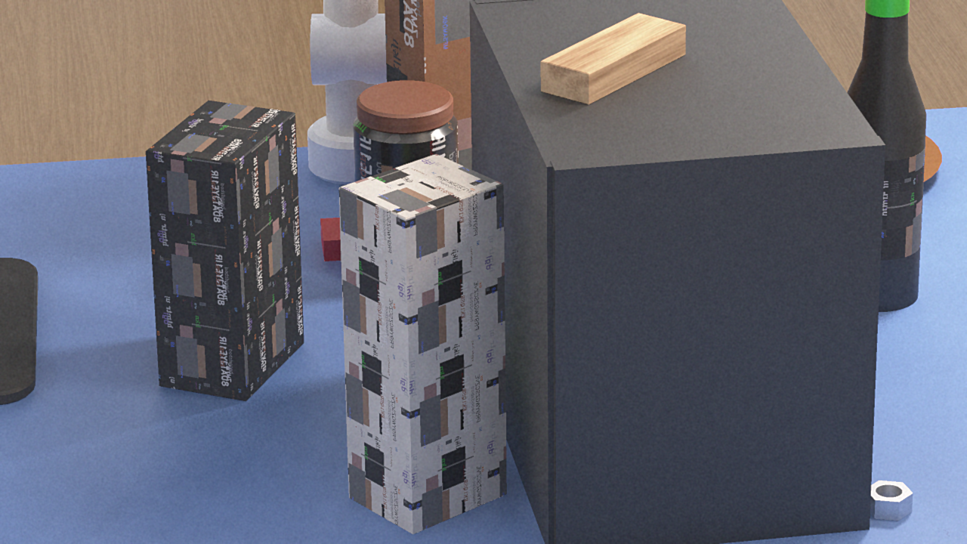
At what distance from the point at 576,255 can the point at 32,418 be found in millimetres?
451

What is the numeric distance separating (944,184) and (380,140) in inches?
18.51

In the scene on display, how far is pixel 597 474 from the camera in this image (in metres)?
2.050

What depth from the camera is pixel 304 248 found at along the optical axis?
2488mm

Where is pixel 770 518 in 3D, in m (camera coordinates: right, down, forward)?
(0.176, 0.151, 2.082)

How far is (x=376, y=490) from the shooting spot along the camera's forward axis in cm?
211.5

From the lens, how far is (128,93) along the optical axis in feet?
15.696

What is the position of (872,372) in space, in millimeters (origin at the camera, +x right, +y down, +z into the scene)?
(235, 61, 2051)

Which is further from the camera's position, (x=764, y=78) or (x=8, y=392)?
(x=8, y=392)

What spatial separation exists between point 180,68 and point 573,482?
289.2 cm

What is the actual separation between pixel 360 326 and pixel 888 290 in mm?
464

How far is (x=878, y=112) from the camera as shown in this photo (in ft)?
7.609

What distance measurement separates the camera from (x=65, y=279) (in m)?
2.444

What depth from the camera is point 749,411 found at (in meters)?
2.049

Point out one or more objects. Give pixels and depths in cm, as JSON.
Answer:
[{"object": "block", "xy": [613, 58], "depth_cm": 206.5}]

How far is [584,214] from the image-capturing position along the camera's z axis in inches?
77.78

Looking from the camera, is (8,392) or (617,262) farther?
(8,392)

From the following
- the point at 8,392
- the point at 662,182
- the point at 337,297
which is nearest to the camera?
the point at 662,182
